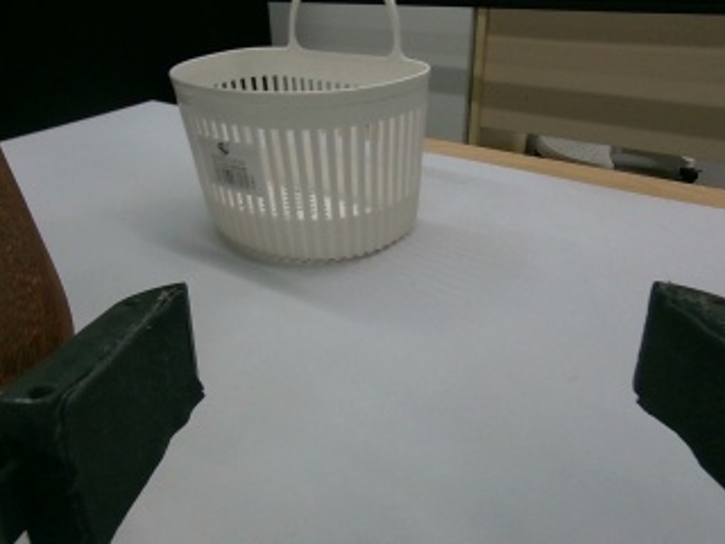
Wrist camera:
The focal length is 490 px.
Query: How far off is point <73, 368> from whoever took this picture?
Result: 6.5cm from the camera.
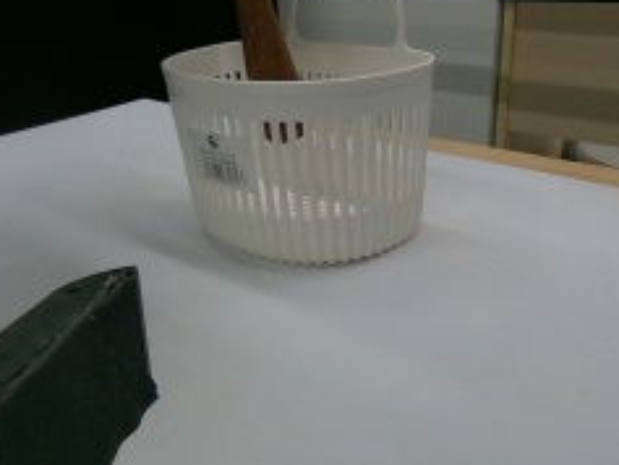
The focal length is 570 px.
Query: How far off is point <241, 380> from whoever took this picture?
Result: 23.3cm from the camera.
